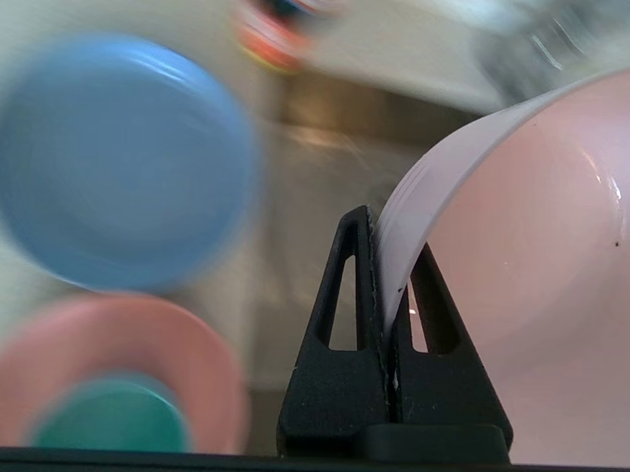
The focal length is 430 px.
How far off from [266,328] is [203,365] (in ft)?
0.212

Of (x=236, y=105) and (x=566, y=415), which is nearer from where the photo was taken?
(x=566, y=415)

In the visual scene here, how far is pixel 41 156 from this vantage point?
335 mm

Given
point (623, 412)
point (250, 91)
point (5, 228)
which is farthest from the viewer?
point (250, 91)

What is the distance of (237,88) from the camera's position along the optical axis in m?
0.401

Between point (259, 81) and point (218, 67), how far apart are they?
39 mm

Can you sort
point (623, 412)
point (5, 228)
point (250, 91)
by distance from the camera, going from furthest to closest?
point (250, 91), point (5, 228), point (623, 412)

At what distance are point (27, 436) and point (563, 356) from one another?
0.346m

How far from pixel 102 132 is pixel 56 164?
0.043 metres

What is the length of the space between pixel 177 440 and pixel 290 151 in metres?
0.284

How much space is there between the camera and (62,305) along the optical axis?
32.9 cm

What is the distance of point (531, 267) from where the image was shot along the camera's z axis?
0.156m

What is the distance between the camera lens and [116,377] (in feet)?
1.128

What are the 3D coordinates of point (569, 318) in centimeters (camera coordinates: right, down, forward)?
(9.8, 3.2, 15.9)

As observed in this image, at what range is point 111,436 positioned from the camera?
1.083ft

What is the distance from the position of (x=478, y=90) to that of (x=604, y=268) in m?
0.384

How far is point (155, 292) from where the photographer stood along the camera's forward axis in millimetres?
360

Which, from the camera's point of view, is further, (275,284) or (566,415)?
(275,284)

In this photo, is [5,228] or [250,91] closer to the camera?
[5,228]

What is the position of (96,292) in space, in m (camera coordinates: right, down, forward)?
(-0.171, 0.044, 0.339)

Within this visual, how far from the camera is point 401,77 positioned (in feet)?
1.513

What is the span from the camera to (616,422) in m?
0.140

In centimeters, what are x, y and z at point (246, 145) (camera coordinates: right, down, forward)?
(-6.0, -8.1, 38.2)
